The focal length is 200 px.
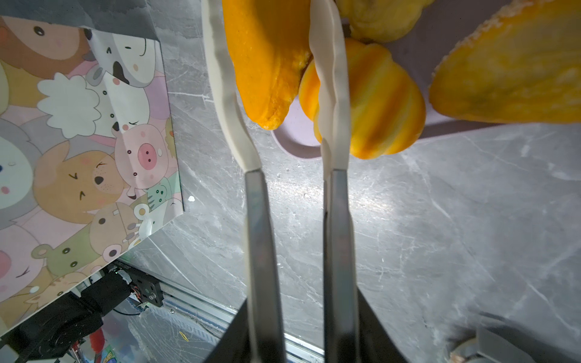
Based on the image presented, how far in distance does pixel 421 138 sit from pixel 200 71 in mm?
216

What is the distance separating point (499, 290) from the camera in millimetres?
181

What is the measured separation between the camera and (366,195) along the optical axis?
0.194 metres

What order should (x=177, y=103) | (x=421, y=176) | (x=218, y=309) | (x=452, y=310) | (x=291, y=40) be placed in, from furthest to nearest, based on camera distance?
(x=218, y=309) → (x=177, y=103) → (x=452, y=310) → (x=421, y=176) → (x=291, y=40)

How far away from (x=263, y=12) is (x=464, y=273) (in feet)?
0.827

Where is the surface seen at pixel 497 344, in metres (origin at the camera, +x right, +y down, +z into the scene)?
(0.169, 0.140, 0.178)

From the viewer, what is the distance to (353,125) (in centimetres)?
12.2

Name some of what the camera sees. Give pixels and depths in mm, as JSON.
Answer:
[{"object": "long loaf", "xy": [267, 63], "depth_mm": 126}, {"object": "lilac tray", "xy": [295, 138], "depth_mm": 197}]

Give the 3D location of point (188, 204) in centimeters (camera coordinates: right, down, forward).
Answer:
(-16.8, 4.1, 29.4)

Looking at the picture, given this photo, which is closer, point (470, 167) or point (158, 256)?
point (470, 167)

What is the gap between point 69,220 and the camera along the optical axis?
0.176m

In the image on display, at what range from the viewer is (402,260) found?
20.5 cm

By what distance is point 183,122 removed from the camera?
242mm

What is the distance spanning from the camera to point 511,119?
0.359 feet

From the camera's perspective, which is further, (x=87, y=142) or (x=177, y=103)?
(x=177, y=103)

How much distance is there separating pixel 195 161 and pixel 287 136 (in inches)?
5.42

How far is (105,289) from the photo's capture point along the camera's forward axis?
0.404m

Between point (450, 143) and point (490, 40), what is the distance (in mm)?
77
